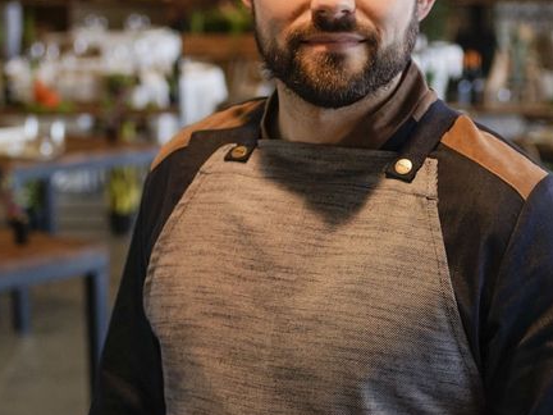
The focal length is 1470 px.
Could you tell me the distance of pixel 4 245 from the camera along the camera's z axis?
4.51 m

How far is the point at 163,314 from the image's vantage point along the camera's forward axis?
5.15 feet

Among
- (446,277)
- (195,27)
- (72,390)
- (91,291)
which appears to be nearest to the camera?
(446,277)

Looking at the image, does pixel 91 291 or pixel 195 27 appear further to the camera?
pixel 195 27

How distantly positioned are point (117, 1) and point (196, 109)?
1.19m

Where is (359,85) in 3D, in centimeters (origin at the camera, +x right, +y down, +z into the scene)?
(8, -12, 142)

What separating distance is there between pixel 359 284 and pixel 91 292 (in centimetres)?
333

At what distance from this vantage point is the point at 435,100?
1567mm

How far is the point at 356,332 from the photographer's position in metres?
1.43

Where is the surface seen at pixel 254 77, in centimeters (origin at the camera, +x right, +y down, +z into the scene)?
(-14, -80, 916)

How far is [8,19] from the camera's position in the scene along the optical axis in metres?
11.3

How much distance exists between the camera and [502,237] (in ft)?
4.64

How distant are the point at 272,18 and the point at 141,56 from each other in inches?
355

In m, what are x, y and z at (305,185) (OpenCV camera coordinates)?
(0.03, -0.02, 1.51)

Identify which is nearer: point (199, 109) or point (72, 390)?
point (72, 390)

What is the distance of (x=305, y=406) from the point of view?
57.5 inches

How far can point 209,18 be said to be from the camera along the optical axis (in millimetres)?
8439

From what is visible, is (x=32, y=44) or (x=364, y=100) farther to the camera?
(x=32, y=44)

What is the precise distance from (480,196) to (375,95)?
16cm

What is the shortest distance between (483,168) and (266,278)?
0.24 meters

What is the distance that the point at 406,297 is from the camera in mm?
1420

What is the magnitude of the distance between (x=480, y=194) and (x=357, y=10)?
0.21 m

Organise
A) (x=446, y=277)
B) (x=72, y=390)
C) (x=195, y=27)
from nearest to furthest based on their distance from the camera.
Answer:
(x=446, y=277) < (x=72, y=390) < (x=195, y=27)
